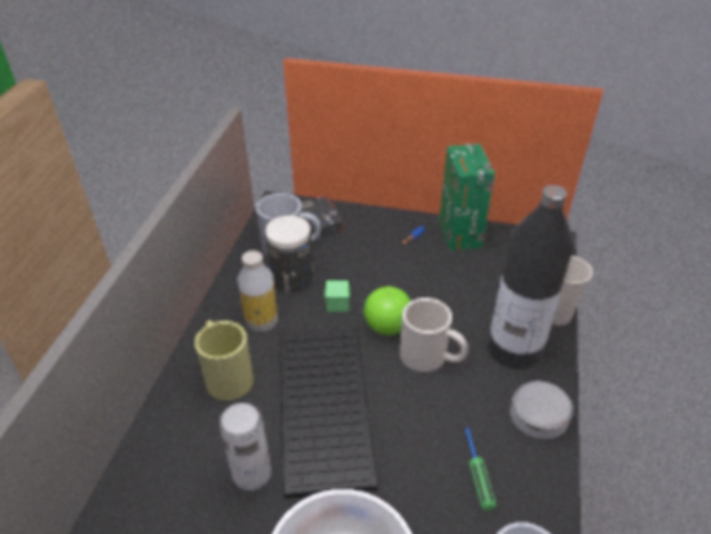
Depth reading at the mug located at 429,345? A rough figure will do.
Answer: Approximately 99 cm.
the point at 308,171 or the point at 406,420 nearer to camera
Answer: The point at 406,420 is closest.
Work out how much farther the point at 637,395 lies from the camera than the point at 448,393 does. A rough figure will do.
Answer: Close to 114 cm.
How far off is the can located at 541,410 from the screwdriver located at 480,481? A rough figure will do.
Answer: About 15 cm, straight-line.
